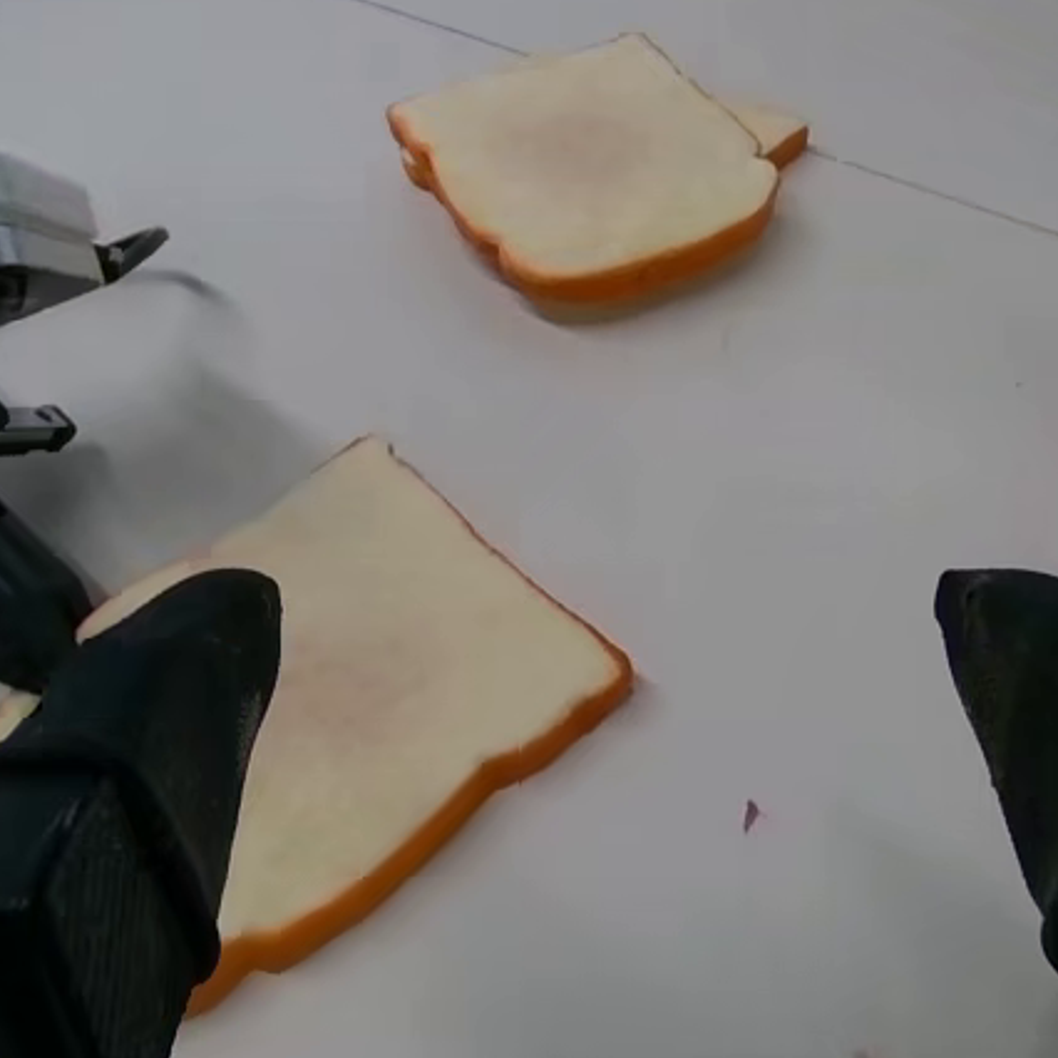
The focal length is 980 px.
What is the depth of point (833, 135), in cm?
37.0
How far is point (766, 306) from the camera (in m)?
0.313
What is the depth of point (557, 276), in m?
0.303
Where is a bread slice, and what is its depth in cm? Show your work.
Pixel: (604, 182)
Endpoints: (456, 221), (741, 126)
Span in pixels = sqrt((741 - 456)^2 + (221 - 126)^2) = 300 px
True span ≈ 10.7 cm
Distance = focal length * true span / span in pixels = 980 * 10.7 / 300 = 35.0 cm
